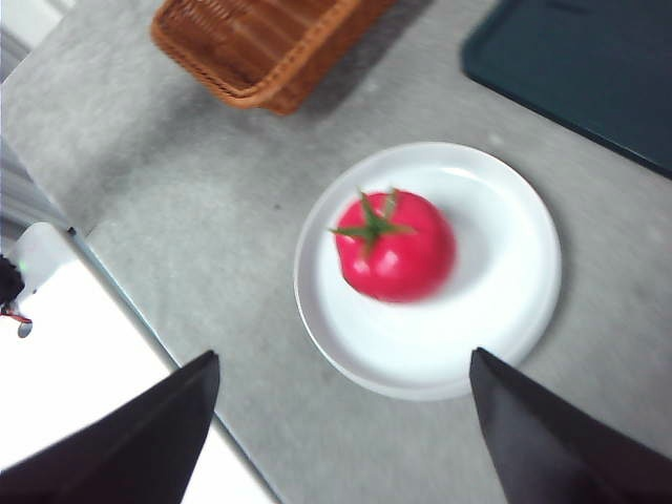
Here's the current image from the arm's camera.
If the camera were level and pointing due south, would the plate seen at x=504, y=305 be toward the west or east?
west
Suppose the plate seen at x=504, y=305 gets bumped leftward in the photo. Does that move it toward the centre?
yes
